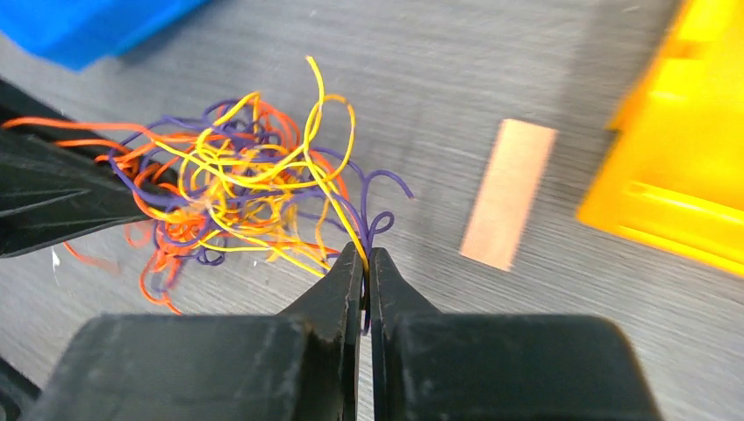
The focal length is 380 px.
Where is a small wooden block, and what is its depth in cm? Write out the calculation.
Position in the image: (520, 153)
Edge pixels: (483, 262), (530, 123)
Apparent size = sqrt((530 - 483)^2 + (262 - 123)^2) = 147 px
Real size ≈ 7.5 cm
Depth = focal length * real size / apparent size = 380 * 7.5 / 147 = 19.4 cm
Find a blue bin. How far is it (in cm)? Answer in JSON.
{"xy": [70, 31], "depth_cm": 25.2}
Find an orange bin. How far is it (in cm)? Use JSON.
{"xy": [665, 197], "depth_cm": 14.4}
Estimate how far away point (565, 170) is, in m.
0.197
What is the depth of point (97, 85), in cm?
31.5
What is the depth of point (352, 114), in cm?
23.5
